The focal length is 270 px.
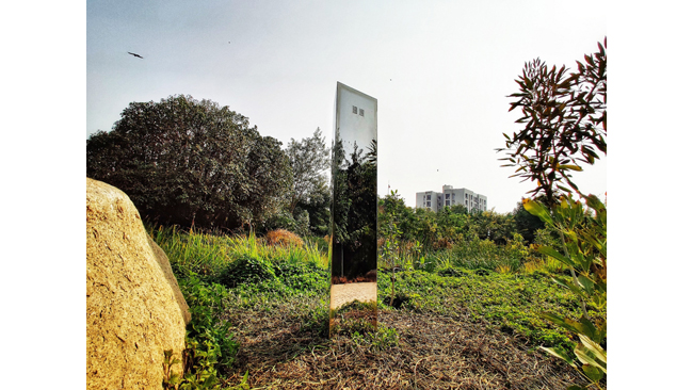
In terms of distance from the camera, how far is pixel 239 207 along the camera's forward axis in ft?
12.8

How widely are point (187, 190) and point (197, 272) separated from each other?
3.59 ft

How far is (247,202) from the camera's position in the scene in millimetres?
4035

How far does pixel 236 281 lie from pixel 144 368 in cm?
199

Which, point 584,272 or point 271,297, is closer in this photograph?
point 584,272

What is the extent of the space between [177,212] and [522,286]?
4.25 m

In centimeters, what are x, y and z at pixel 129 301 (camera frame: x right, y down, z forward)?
(-80, 39, 99)

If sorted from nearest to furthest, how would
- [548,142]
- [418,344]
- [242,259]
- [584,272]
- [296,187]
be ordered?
1. [584,272]
2. [548,142]
3. [418,344]
4. [242,259]
5. [296,187]

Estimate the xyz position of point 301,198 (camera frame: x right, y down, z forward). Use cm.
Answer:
(-82, 7, 486)

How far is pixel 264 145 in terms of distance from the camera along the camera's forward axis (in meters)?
4.18

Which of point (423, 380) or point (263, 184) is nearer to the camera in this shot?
point (423, 380)

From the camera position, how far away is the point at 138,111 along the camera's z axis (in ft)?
11.1

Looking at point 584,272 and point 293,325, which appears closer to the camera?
point 584,272

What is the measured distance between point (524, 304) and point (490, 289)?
387 mm

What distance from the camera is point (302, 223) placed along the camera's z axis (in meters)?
4.52

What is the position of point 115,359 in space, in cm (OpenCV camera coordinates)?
(-78, 56, 91)

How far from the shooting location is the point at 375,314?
183 centimetres

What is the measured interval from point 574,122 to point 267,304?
2.40 meters

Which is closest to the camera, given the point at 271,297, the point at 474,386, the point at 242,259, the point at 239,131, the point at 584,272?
the point at 584,272

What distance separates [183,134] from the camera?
3689mm

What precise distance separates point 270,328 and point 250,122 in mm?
3026

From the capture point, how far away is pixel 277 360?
5.00 ft

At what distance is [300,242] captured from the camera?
419cm
